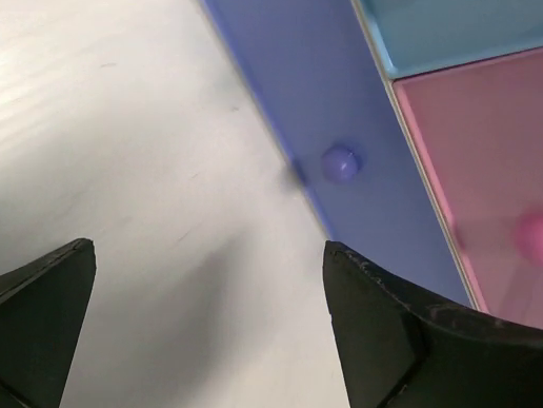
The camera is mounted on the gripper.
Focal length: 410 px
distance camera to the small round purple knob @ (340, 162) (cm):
20
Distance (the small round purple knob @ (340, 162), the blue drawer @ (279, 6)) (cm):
8
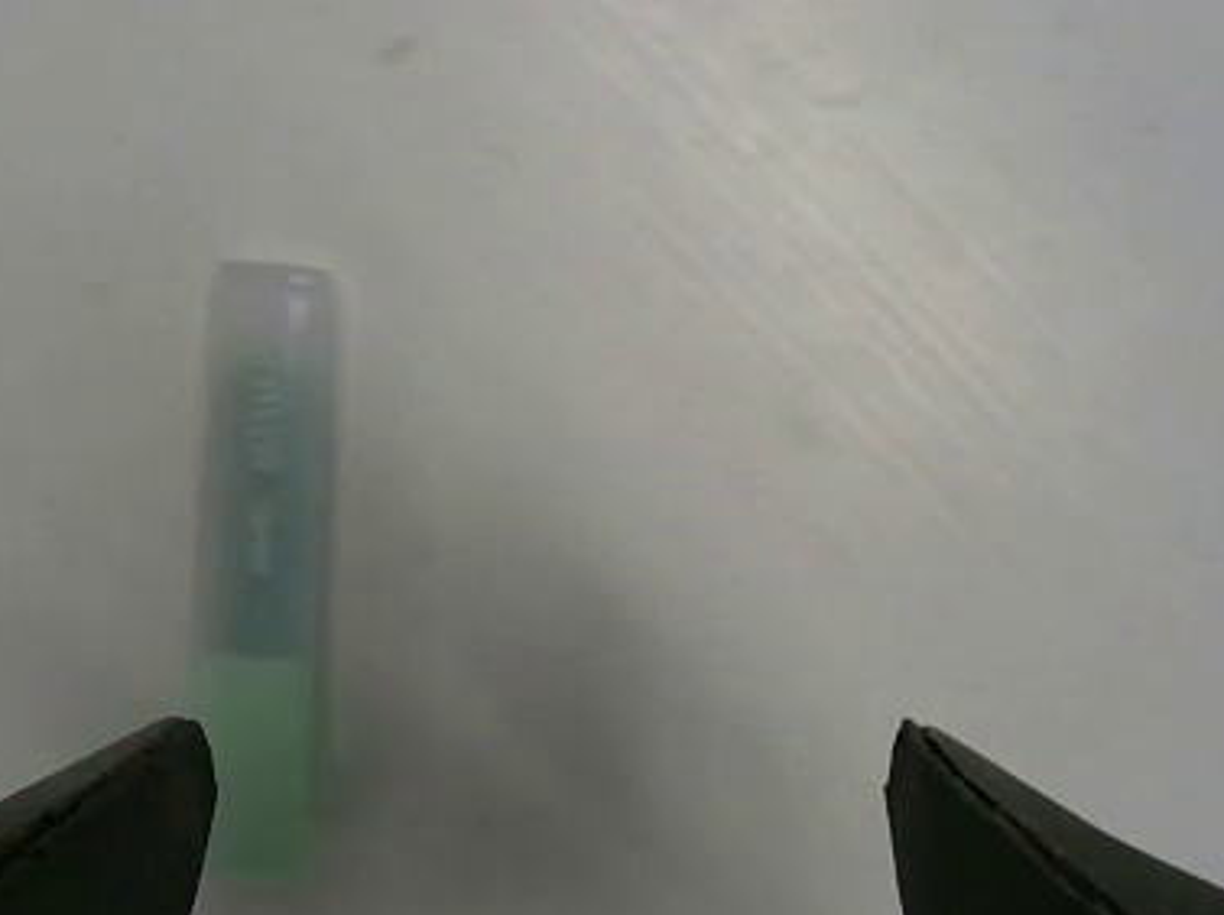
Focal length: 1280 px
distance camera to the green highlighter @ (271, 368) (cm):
23
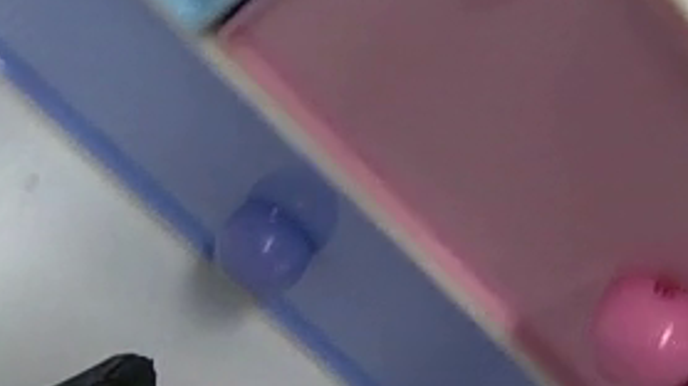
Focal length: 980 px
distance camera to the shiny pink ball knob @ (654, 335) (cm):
14
